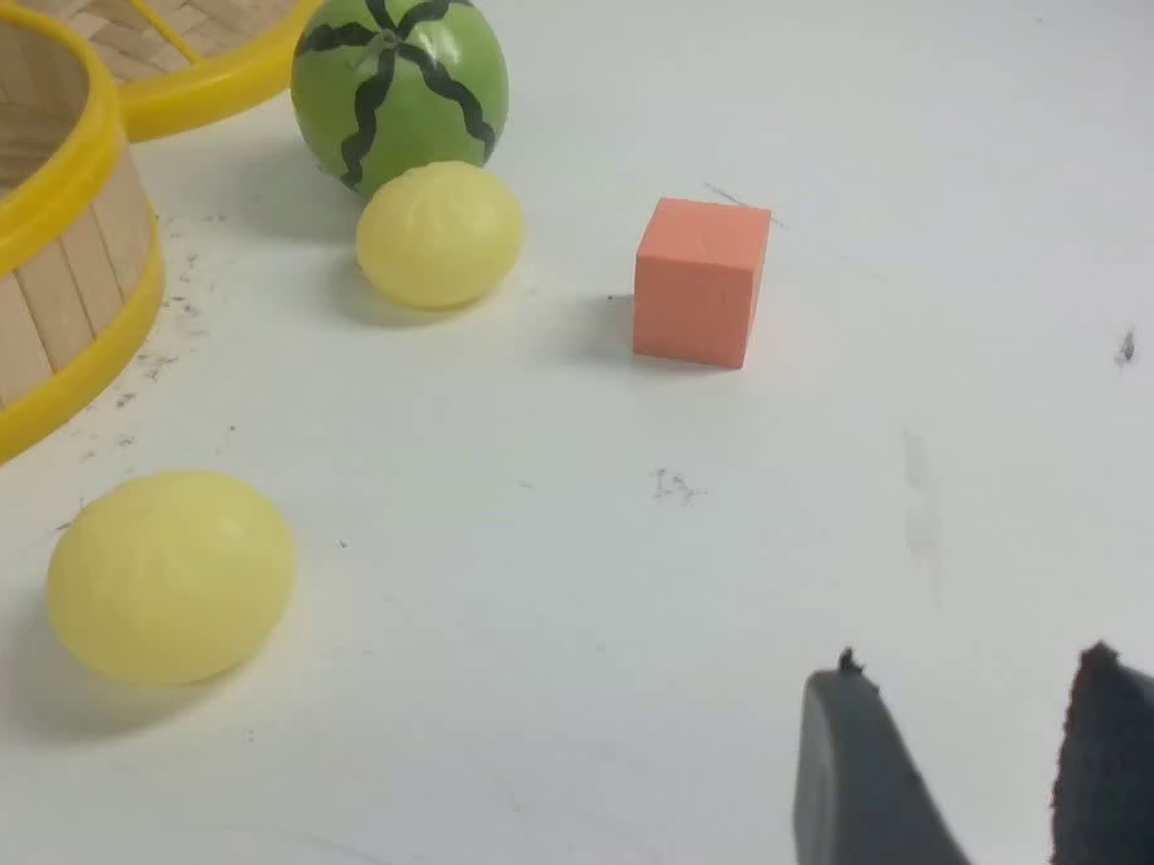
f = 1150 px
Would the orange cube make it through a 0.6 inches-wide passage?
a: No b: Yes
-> a
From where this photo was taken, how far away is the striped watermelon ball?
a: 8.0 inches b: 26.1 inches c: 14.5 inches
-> c
